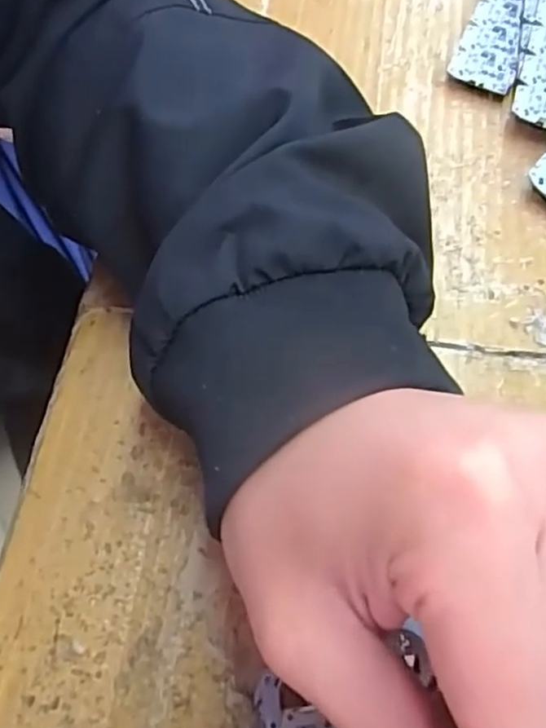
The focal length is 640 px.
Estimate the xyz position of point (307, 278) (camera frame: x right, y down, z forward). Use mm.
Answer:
(10, -23, 172)

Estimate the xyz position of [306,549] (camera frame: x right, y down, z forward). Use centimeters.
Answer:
(0.7, 3.9, 13.9)

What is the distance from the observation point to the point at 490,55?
11.15 inches

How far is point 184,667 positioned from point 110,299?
0.430 feet

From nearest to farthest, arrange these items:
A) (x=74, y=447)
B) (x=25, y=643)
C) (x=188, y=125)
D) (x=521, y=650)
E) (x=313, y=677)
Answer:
(x=521, y=650)
(x=313, y=677)
(x=188, y=125)
(x=25, y=643)
(x=74, y=447)

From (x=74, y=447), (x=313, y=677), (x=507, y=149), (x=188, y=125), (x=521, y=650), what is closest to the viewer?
(x=521, y=650)

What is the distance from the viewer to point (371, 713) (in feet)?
0.448

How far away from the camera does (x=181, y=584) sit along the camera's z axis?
21.5 centimetres

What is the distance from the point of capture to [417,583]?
0.373 ft

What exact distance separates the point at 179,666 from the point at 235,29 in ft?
0.716

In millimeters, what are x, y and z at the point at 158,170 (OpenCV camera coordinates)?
(-35, -59, 194)

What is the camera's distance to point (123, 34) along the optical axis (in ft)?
0.686

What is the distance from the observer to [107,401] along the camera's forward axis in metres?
0.240

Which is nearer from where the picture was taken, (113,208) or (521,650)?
(521,650)

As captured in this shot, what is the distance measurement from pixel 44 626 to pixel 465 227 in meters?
0.207

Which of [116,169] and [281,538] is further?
[116,169]

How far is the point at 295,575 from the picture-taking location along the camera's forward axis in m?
0.140

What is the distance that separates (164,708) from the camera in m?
0.204

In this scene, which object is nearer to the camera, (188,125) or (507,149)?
(188,125)

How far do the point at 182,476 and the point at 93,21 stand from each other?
15.7cm

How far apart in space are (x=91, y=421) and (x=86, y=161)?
90 mm

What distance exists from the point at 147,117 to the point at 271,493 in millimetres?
119

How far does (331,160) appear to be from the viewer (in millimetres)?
185
